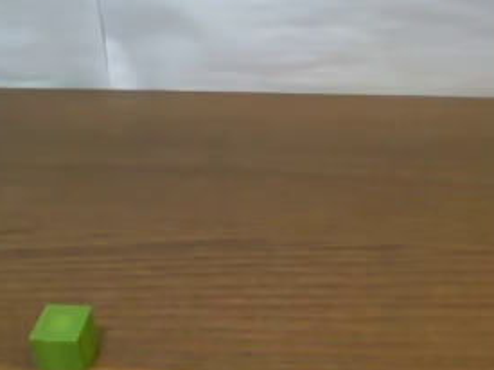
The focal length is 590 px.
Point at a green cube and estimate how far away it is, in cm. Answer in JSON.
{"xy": [65, 334], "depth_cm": 30.7}
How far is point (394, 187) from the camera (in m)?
0.47
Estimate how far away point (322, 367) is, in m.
0.32
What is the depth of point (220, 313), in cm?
35.5
